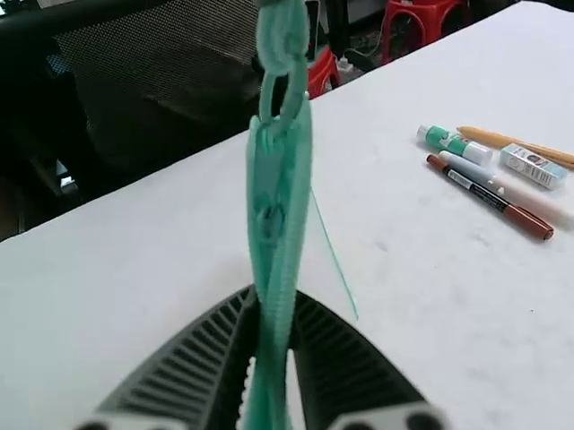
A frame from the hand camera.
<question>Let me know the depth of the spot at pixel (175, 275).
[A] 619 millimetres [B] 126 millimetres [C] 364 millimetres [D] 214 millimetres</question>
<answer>C</answer>
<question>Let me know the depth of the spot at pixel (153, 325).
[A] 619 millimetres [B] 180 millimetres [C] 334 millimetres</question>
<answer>C</answer>
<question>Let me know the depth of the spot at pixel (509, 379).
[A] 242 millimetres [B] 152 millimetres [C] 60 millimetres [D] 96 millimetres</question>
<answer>A</answer>
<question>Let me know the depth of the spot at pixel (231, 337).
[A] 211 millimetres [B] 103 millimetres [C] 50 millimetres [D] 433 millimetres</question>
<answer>B</answer>
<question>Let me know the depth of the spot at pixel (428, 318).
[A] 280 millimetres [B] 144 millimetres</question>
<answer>A</answer>
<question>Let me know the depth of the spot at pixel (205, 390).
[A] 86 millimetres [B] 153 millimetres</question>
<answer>A</answer>
